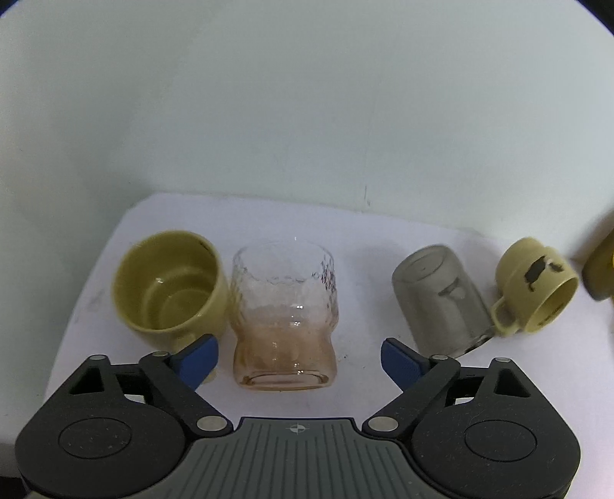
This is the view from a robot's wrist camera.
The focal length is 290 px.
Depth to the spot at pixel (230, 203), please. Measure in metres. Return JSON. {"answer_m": 0.332}
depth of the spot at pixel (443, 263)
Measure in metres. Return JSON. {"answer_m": 0.227}
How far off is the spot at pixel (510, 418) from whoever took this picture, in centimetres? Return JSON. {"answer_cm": 5.2}
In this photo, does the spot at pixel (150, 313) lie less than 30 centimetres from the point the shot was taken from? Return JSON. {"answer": true}
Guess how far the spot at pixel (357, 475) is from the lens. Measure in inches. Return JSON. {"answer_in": 1.8}
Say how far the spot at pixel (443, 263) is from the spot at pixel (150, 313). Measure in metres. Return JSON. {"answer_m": 0.253}
